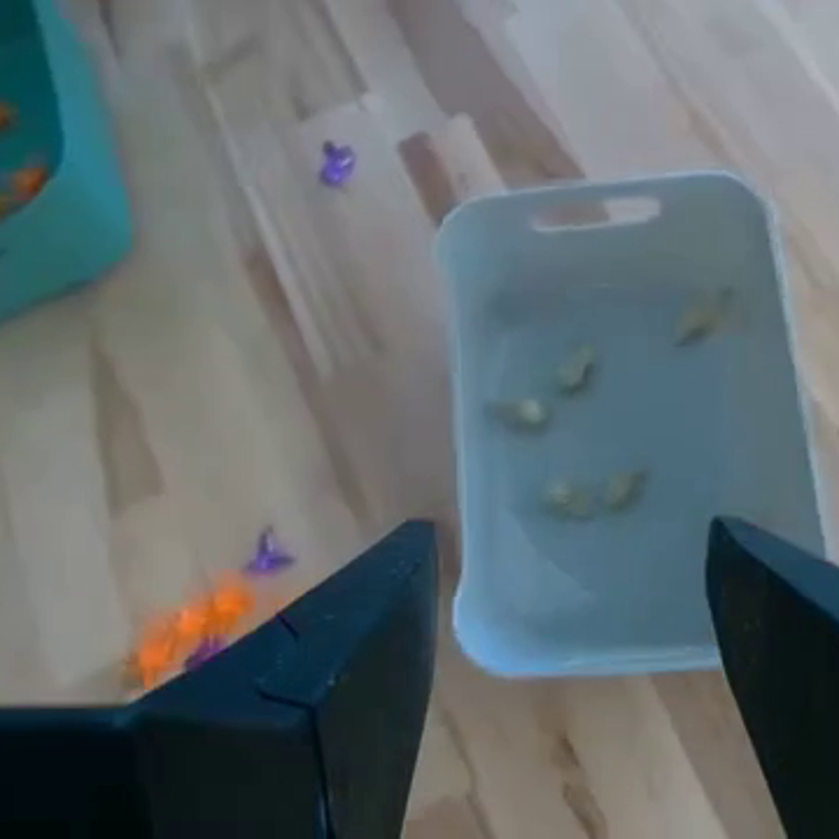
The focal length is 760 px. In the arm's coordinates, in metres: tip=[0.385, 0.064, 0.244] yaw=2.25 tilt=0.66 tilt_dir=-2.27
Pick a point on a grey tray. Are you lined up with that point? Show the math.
Grey tray: at (628, 399)
Where the gripper would land if lowered straight down: (614, 614)
Offset right in the image ≈ 0.009 m
Offset up in the image ≈ 0.102 m
Image right, in the arm's axes = (cos(yaw), sin(yaw)) = (cos(2.25), sin(2.25)) = (-0.628, 0.778)
Image up, in the arm's axes = (-sin(yaw), cos(yaw)) = (-0.778, -0.628)
Move = offset right × image right + offset up × image up = 0.009 × (-0.628, 0.778) + 0.102 × (-0.778, -0.628) = (-0.085, -0.057) m
Goal = tip + move = (0.385, 0.064) + (-0.085, -0.057) = (0.300, 0.007) m
Distance to move = √((-0.085)² + (-0.057)²) = 0.102 m
Lined up (within 0.02 m)? 0.102 ≥ 0.02, so no
